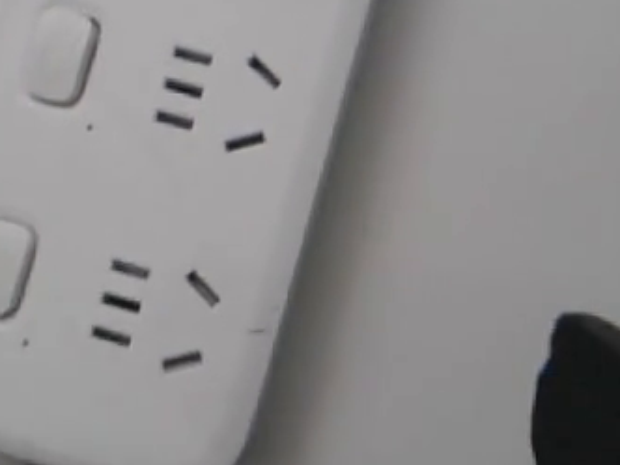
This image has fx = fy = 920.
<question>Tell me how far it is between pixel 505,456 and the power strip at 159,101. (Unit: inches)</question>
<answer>approx. 4.0 inches</answer>
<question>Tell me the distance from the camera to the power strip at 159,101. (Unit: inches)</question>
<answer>approx. 6.7 inches</answer>
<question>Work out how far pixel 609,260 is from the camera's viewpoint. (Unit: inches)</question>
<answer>approx. 7.8 inches</answer>
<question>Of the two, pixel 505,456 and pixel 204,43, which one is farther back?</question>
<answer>pixel 505,456</answer>
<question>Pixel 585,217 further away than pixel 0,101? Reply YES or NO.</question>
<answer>YES</answer>
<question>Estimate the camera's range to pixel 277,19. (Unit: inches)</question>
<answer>approx. 6.7 inches</answer>
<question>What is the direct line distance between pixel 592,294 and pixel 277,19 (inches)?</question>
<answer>approx. 3.4 inches</answer>
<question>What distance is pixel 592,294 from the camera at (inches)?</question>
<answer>approx. 7.8 inches</answer>
